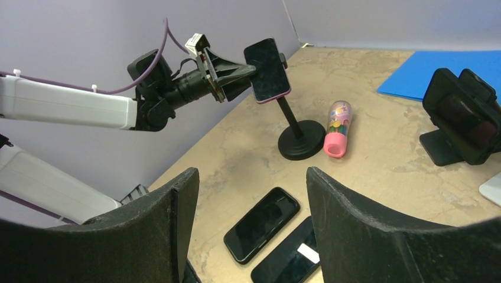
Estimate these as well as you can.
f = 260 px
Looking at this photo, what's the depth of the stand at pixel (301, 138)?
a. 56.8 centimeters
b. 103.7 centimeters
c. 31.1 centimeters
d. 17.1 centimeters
a. 56.8 centimeters

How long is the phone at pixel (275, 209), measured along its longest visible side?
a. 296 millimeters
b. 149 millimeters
b. 149 millimeters

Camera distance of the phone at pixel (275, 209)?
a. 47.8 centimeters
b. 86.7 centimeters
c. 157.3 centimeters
a. 47.8 centimeters

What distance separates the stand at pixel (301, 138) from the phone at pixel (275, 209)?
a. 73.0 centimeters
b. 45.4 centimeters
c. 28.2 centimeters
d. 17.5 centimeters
d. 17.5 centimeters

